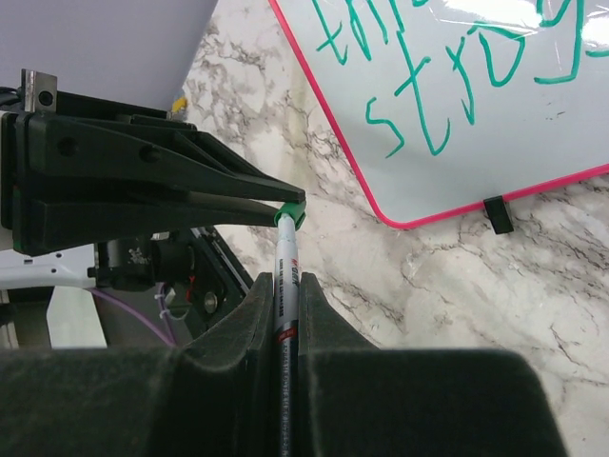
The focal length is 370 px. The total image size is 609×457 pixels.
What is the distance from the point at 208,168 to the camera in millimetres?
184

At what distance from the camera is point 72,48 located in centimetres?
56.4

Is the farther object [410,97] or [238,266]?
[238,266]

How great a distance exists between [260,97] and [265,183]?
0.345m

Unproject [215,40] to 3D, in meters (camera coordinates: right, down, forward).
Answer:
(-0.144, -0.300, 0.585)

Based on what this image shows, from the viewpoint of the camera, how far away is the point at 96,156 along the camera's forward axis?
15.5 cm

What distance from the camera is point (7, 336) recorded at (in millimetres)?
2093

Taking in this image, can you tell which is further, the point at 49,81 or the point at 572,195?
the point at 572,195

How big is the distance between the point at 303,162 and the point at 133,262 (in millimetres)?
251

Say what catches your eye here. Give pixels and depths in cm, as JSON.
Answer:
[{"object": "small black clip", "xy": [497, 212], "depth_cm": 27.2}]

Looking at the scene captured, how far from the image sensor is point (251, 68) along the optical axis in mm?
521

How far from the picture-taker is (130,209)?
172 mm

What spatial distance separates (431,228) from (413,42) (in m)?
0.156

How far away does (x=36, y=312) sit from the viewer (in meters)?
2.447

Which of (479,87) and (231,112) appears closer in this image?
(479,87)

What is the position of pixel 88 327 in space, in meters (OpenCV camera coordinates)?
(-0.462, 0.205, 0.785)

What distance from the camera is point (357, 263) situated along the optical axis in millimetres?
386

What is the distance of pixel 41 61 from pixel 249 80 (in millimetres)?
321
